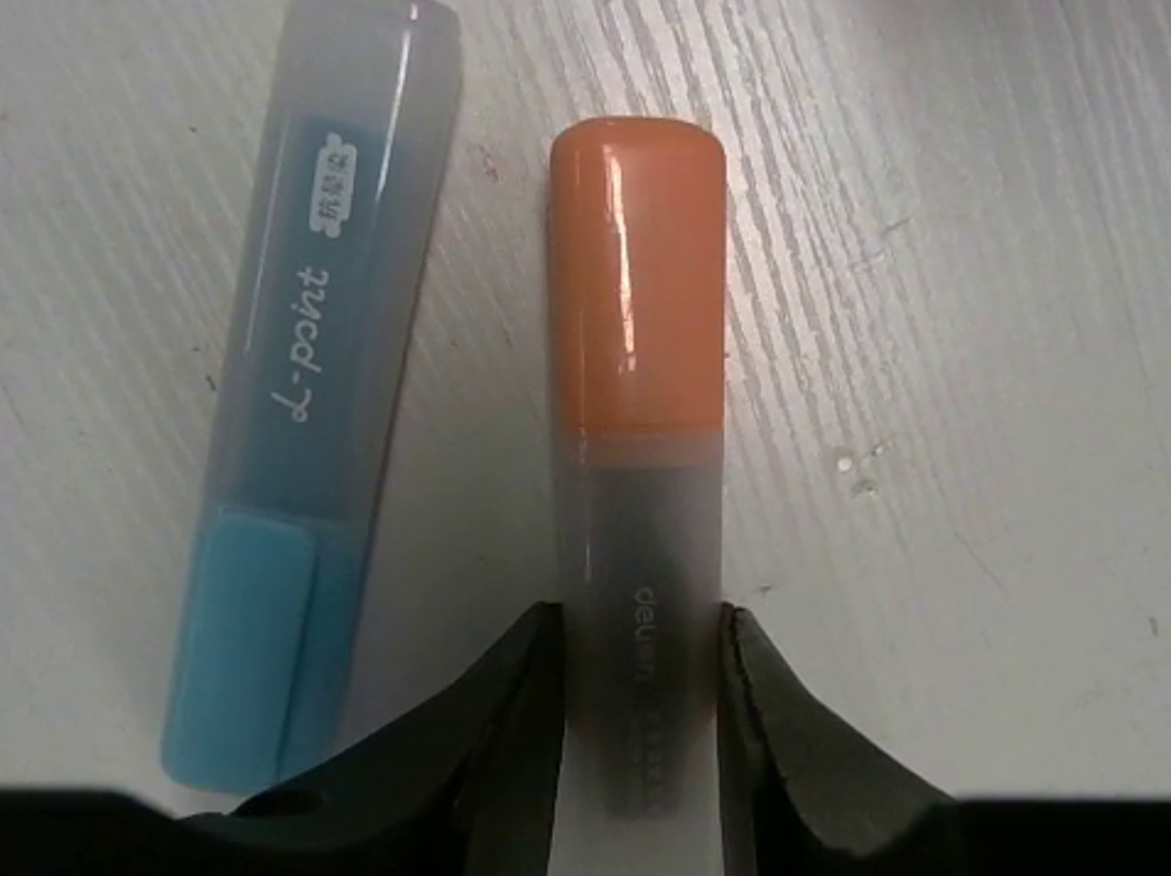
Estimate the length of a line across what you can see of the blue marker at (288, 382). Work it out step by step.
Real size ≈ 2.3 cm
Opposite edges: (224, 371), (393, 401)
Apparent size = √((393 - 224)² + (401 - 371)²) = 172 px
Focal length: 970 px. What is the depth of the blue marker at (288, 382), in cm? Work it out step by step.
Distance = focal length × real size / apparent size = 970 × 2.3 / 172 = 13.0 cm
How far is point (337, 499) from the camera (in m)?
0.14
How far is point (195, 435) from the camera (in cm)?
14.4
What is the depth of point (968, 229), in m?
0.15
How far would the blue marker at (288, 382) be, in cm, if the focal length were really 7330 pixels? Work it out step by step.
Distance = focal length × real size / apparent size = 7330 × 2.3 / 172 = 98.0 cm
